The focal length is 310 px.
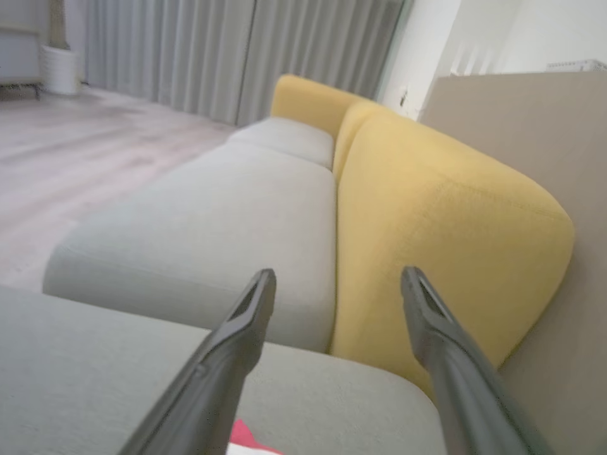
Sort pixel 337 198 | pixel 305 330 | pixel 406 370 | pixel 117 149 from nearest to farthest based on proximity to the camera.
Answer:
pixel 406 370
pixel 305 330
pixel 337 198
pixel 117 149

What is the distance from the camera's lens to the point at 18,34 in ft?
7.572

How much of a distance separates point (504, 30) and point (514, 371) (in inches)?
61.62

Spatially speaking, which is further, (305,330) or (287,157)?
(287,157)

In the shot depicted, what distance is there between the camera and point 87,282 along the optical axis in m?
0.592

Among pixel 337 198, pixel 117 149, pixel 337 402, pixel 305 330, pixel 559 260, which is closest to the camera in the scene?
pixel 337 402

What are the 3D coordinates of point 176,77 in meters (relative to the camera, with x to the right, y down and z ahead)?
(-1.336, -1.579, 3.529)

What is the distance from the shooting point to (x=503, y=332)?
492 mm

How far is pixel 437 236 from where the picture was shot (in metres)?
0.447

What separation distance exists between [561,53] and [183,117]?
3.178 meters

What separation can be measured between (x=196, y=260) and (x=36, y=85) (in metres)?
3.018

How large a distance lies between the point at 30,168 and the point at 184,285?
148.8cm

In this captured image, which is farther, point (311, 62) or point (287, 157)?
point (311, 62)

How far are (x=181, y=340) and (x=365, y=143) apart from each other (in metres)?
0.908

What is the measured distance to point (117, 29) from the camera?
3402mm

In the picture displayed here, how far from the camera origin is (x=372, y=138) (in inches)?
40.74

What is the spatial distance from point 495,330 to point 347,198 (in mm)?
640

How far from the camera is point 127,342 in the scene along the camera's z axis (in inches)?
15.61

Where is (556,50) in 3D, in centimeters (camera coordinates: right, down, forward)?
(87.5, -62.1, 102.2)

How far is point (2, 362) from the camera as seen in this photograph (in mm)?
331

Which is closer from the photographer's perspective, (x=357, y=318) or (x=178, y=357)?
(x=178, y=357)

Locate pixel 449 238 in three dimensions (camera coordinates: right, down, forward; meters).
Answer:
(0.215, 0.016, 0.442)

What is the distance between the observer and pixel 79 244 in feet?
2.022
